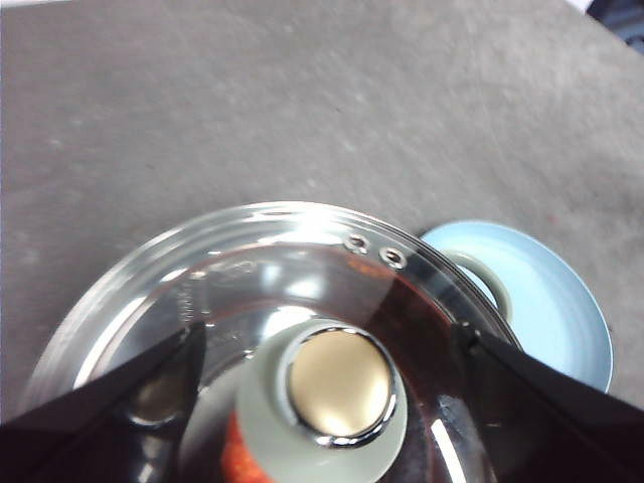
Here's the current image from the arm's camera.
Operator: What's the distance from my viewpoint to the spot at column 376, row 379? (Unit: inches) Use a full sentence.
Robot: The spot at column 376, row 379 sits 6.8 in from the camera.
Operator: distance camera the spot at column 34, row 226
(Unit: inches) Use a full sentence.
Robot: Looking through the camera, the spot at column 34, row 226 is about 15.1 in away.
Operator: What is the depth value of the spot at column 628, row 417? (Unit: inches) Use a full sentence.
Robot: The photo places the spot at column 628, row 417 at a depth of 3.1 in.
